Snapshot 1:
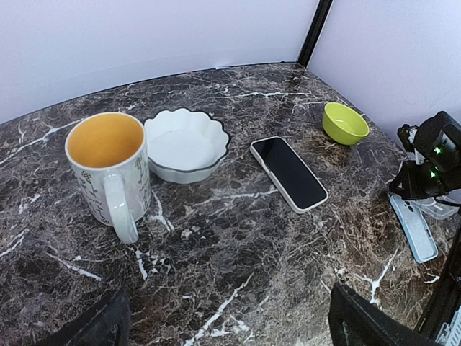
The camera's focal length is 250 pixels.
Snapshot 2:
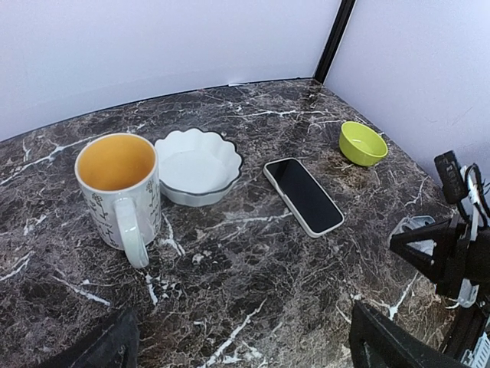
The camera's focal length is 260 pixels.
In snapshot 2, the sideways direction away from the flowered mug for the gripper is right.
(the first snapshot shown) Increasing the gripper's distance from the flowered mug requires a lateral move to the right.
